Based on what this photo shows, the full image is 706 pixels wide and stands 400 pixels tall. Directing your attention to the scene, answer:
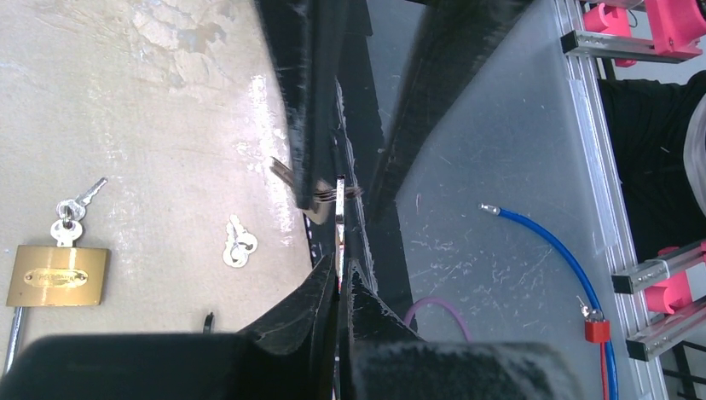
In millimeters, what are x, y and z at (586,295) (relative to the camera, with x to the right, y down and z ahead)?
(363, 148, 555)

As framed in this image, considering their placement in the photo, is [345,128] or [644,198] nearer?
[345,128]

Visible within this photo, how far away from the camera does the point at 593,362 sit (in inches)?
21.39

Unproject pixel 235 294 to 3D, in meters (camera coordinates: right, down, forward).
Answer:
(-0.111, 0.090, 0.348)

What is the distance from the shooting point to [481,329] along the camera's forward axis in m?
0.459

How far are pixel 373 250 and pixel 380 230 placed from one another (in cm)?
2.4

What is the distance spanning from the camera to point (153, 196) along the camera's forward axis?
0.331 m

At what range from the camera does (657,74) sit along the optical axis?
87.4cm

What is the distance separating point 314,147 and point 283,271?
0.941 feet

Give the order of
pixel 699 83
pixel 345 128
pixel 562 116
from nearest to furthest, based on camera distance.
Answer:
pixel 345 128, pixel 562 116, pixel 699 83

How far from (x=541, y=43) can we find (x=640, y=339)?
0.511 metres

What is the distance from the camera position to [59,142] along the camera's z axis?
307mm

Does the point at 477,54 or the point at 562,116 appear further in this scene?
the point at 562,116

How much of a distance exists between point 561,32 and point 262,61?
537 millimetres

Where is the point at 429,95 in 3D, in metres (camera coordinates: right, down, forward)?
(0.018, -0.025, 0.087)

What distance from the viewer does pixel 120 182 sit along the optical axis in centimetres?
32.2

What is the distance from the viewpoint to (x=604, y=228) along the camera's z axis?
1.983ft

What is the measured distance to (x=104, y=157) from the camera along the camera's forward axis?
12.55 inches

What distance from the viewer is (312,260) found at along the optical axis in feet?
1.265

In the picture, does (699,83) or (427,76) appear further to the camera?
(699,83)

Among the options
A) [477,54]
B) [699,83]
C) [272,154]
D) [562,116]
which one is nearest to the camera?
[477,54]

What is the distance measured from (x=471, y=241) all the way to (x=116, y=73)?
42.7 cm

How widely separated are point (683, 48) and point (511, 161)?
526mm
